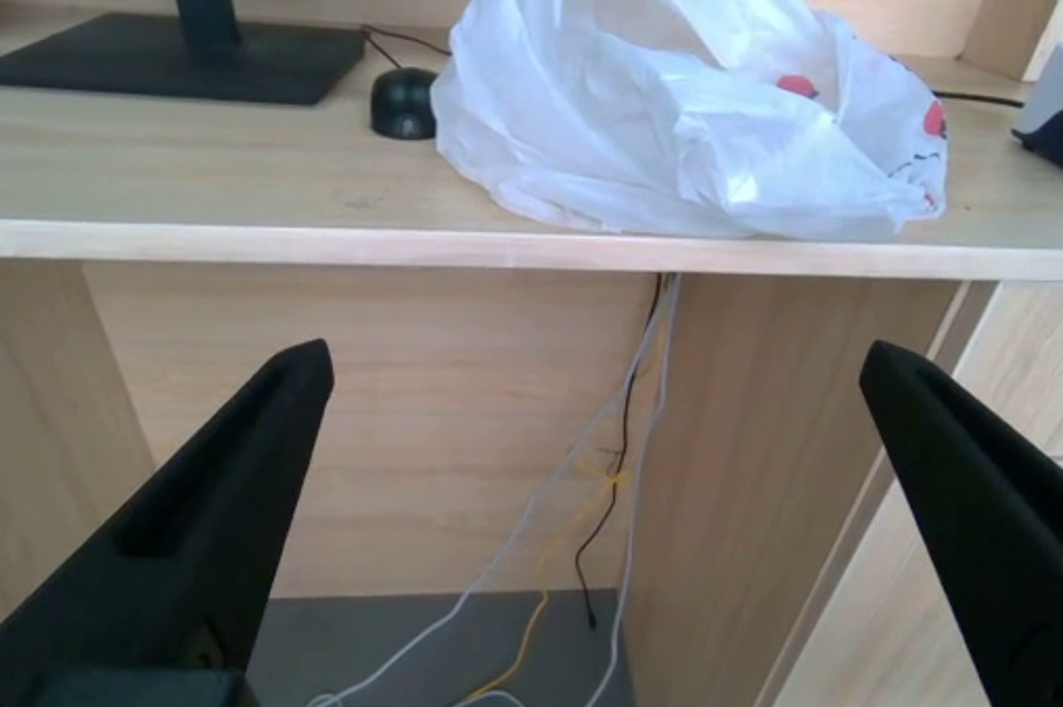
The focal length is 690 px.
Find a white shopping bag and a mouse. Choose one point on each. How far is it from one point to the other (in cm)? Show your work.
White shopping bag: at (647, 116), depth ≈ 30.8 cm
Mouse: at (400, 93), depth ≈ 42.5 cm
Offset across the image ≈ 14.9 cm
Depth offset = 42.5 − 30.8 = 11.7 cm
Straight-line distance = √(offset across the image² + depth offset²) = √(14.9² + 11.7²) = 18.9 cm
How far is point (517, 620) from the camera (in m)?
1.113
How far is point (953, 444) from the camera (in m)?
0.103
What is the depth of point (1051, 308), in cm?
40.3
